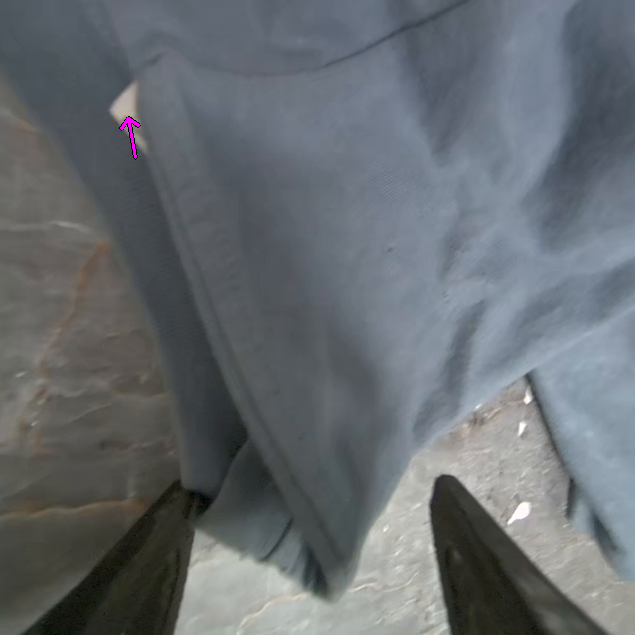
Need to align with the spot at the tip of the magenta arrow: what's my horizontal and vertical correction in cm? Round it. left by 4cm, then up by 9cm
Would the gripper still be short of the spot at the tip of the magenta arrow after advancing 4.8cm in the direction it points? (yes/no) no
